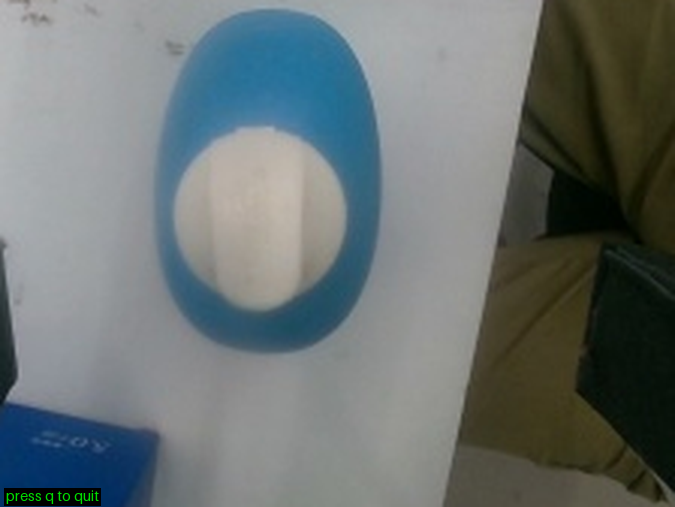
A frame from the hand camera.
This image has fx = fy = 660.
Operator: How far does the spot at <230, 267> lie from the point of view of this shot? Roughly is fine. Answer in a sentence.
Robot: The spot at <230, 267> sits about 4 inches away.
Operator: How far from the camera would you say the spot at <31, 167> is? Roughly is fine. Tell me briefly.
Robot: About 12 inches.
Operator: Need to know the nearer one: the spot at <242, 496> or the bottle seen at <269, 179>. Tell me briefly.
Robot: Closer: the bottle seen at <269, 179>
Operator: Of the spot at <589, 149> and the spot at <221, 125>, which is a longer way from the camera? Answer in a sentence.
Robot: My answer is the spot at <589, 149>.
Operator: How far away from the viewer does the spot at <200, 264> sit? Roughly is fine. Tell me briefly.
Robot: Approximately 5 inches.
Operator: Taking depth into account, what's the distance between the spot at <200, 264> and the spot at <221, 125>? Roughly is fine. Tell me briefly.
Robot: About 1 inch, straight-line.
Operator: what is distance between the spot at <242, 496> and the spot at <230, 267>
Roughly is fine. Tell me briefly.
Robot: ~10 inches
